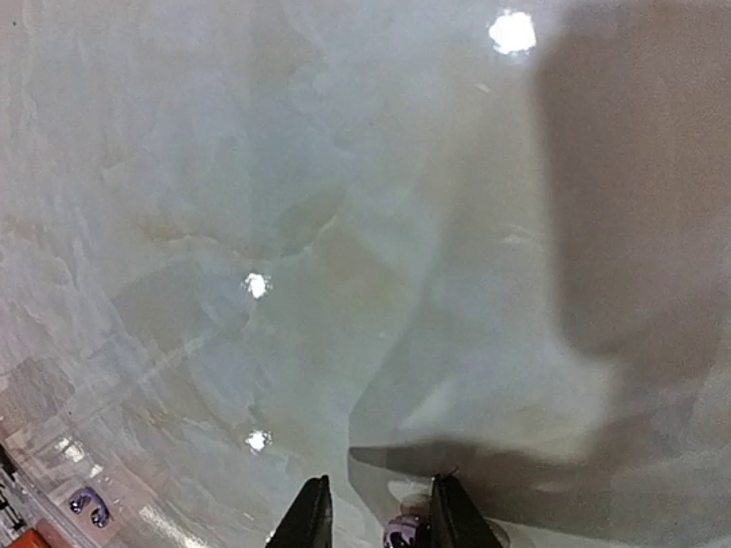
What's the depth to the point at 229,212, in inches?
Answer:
3.7 inches.
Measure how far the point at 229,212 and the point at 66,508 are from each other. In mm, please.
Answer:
418 millimetres.
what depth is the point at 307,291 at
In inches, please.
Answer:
3.6 inches.
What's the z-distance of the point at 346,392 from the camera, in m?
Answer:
0.097 metres.
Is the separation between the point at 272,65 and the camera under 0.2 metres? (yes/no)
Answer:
Yes.
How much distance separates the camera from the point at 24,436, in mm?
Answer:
299 millimetres.
